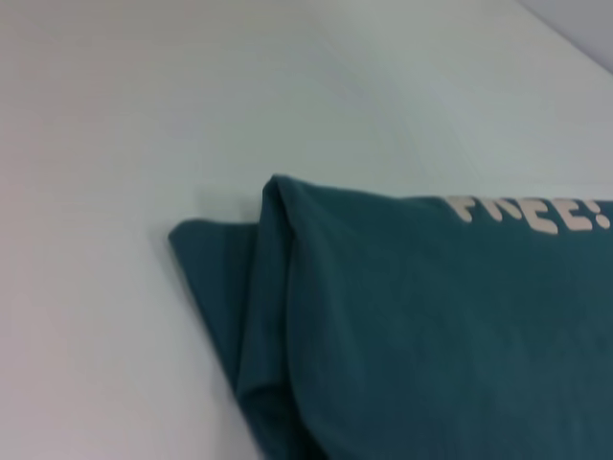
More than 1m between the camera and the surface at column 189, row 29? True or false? false
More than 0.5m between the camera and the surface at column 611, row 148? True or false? true
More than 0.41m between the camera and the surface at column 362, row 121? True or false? true
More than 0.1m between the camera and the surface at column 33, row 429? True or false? true
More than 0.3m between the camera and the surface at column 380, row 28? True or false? true
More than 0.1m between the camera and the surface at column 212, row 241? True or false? true
